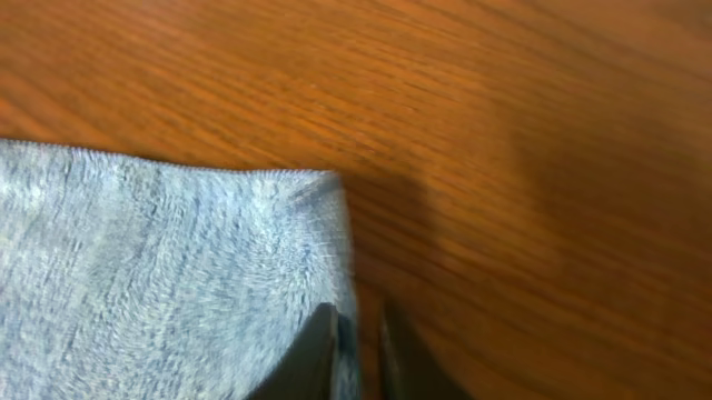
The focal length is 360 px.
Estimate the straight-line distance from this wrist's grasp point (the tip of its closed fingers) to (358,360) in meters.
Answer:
0.048

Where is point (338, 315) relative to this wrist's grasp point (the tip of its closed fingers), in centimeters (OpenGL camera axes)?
(-0.5, -1.0, -4.4)

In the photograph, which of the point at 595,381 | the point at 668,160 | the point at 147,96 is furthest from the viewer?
the point at 147,96

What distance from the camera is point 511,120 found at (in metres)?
0.166

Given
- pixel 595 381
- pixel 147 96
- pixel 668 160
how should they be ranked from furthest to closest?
pixel 147 96
pixel 668 160
pixel 595 381

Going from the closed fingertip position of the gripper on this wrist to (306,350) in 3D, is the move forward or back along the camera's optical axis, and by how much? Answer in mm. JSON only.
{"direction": "back", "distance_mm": 27}

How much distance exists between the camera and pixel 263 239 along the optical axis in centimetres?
15.1

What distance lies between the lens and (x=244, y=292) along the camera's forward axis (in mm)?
145

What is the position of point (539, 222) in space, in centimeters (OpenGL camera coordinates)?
(7.8, -1.0, -15.0)

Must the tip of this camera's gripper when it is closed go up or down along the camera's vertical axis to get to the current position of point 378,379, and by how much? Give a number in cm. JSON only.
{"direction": "down", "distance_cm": 3.3}

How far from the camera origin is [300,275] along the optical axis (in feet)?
0.477

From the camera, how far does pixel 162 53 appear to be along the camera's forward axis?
18.5 centimetres

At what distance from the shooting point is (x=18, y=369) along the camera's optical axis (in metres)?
0.141

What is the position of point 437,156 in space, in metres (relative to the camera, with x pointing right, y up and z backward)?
(0.038, 0.019, -0.161)

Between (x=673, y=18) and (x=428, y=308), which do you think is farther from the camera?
(x=673, y=18)

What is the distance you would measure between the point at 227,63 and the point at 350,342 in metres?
0.145

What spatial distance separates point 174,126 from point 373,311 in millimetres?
126

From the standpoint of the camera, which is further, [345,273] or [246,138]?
[246,138]

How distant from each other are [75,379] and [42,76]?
0.491ft

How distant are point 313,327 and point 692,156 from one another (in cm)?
18.3

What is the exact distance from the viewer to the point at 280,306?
0.467 feet

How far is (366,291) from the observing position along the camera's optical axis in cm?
14.4

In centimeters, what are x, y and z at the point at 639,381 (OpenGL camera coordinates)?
(10.5, -6.7, -13.1)

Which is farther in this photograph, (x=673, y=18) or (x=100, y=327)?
(x=673, y=18)

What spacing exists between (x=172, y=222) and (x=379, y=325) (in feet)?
0.320

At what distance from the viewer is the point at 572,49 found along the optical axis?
6.94 inches

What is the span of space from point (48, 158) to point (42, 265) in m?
0.051
